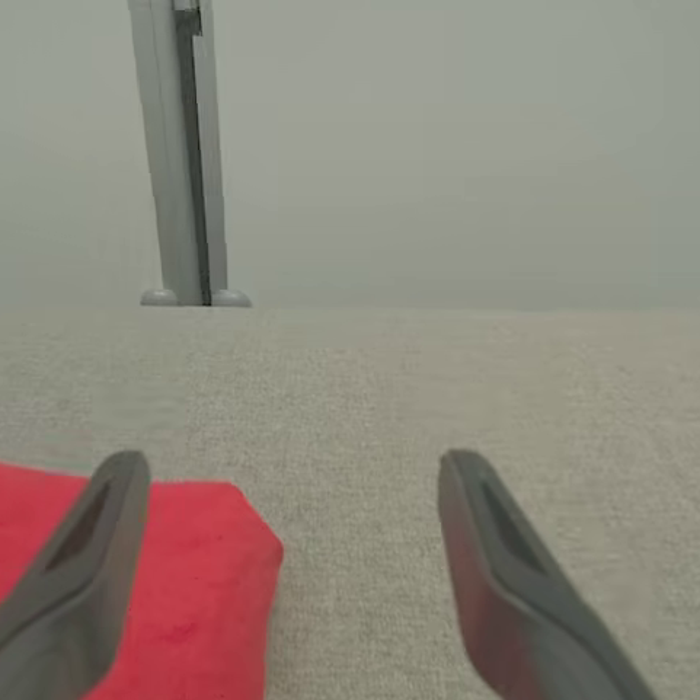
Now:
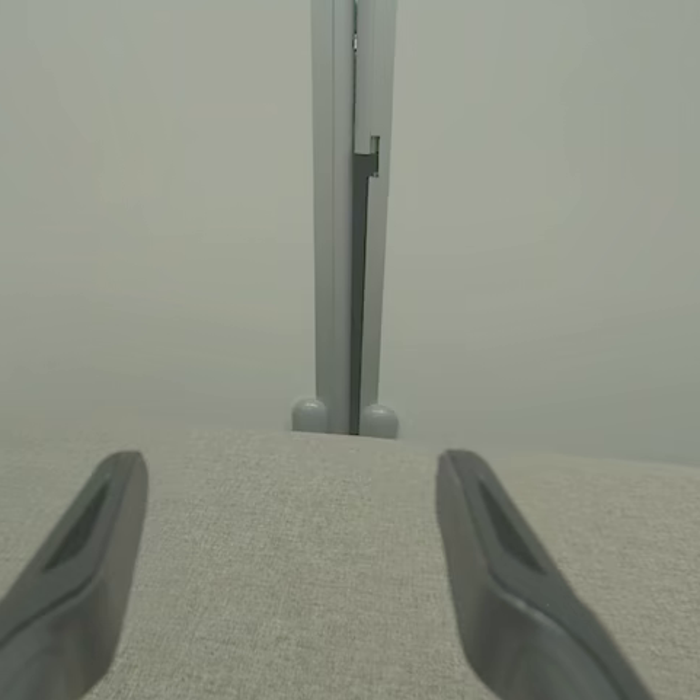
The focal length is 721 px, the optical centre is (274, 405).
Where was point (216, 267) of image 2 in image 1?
[38, 141]
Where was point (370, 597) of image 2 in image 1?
[157, 441]
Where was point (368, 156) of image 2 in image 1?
[190, 12]
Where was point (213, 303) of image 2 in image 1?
[40, 183]
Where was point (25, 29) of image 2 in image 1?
out of view
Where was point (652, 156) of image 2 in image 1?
out of view
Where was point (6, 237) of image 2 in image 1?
out of view
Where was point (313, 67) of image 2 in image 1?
out of view
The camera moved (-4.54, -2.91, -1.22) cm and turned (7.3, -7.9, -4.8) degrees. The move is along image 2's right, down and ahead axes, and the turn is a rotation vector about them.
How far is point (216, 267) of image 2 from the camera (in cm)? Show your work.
In image 1: (38, 141)
Lens distortion: small
Corrected for the turn = (38, 141) rotated by (-7.3, 7.9, 4.8) degrees = (168, 234)
Parallax in x = 168 - 216 = -48 px
Pixels from centre = 168 - 274 = -106 px
Depth = (focal length · move right - pixels from centre · move ahead) / parallax = (721 · (-4.54) - (-106) · (-1.22)) / (-48) = (-3273.34 - 129.32) / (-48) = -3402.66 / (-48) = 70.9 cm
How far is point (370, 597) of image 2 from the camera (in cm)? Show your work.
In image 1: (157, 441)
Lens distortion: small
Corrected for the turn = (157, 441) rotated by (-7.3, 7.9, 4.8) degrees = (250, 527)
Parallax in x = 250 - 370 = -120 px
Pixels from centre = 250 - 274 = -24 px
Depth = (focal length · move right - pixels from centre · move ahead) / parallax = (721 · (-4.54) - (-24) · (-1.22)) / (-120) = (-3273.34 - 29.28) / (-120) = -3302.62 / (-120) = 27.5 cm
